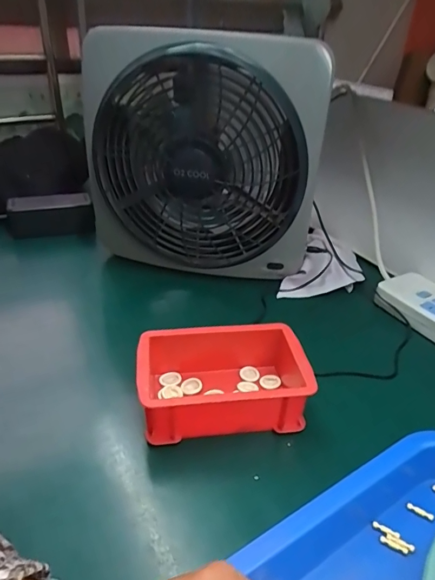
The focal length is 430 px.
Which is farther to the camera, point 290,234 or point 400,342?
point 290,234

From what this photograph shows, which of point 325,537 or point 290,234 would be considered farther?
point 290,234

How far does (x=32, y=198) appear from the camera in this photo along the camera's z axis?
719mm

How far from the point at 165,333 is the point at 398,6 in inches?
101.27

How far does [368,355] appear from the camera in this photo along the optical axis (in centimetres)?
48.0

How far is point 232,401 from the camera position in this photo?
34.8cm

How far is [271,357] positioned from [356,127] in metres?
0.387

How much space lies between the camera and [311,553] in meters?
0.290

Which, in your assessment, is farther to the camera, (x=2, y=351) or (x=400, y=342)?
(x=2, y=351)

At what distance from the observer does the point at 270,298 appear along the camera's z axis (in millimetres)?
581

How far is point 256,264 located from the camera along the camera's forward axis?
0.589 meters

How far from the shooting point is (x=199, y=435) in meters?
0.374

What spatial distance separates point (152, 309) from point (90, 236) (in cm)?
15.9

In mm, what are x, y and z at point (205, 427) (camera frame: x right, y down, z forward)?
(-10, 118, 366)

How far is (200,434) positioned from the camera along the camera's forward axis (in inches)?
14.65

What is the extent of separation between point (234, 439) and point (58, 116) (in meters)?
1.729

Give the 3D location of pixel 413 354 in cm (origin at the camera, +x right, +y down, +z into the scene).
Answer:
(22.2, 7.3, 48.4)

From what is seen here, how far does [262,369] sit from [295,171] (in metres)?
0.235

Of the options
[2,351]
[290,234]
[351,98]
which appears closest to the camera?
[290,234]

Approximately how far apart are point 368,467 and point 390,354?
0.195 m

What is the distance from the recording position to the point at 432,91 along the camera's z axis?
7.353ft

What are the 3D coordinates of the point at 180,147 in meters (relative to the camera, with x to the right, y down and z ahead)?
(-0.046, -0.177, 0.533)

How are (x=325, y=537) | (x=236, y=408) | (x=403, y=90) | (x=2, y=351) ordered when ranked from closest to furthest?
(x=325, y=537) < (x=236, y=408) < (x=2, y=351) < (x=403, y=90)
